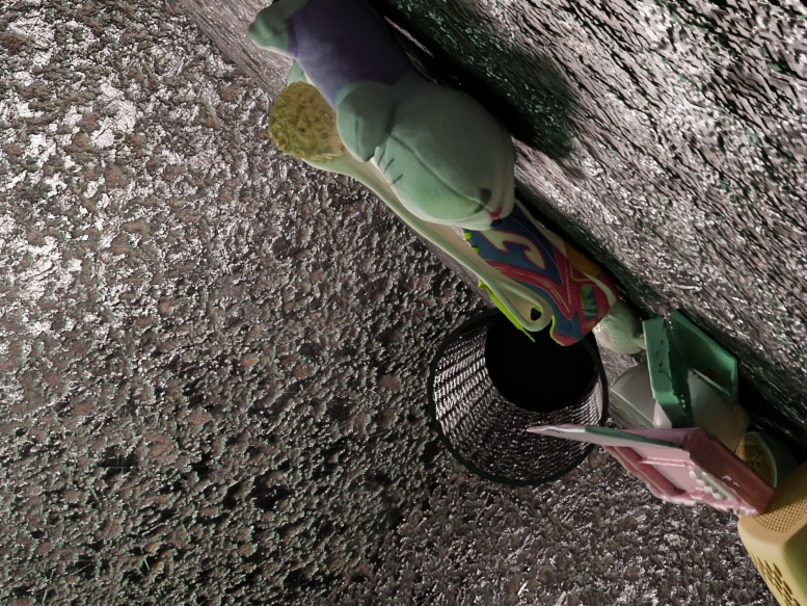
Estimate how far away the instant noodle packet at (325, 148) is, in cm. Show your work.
Endpoints: (288, 72), (396, 212)
Physical size ~ 20.8 cm
Size in the image = sqrt((396 - 288)**2 + (212 - 72)**2) = 177 px
Focal length ~ 950 px
Depth = focal length * physical size / size in the image = 950 * 20.8 / 177 = 111.6 cm
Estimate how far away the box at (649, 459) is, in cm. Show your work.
Endpoints: (527, 431), (749, 468)
Physical size ~ 21.0 cm
Size in the image = sqrt((749 - 527)**2 + (468 - 431)**2) = 225 px
Depth = focal length * physical size / size in the image = 950 * 21.0 / 225 = 88.7 cm
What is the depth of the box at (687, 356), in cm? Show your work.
Endpoints: (678, 311), (678, 427)
Physical size ~ 10.2 cm
Size in the image = 427 - 311 = 116 px
Depth = focal length * physical size / size in the image = 950 * 10.2 / 116 = 83.5 cm
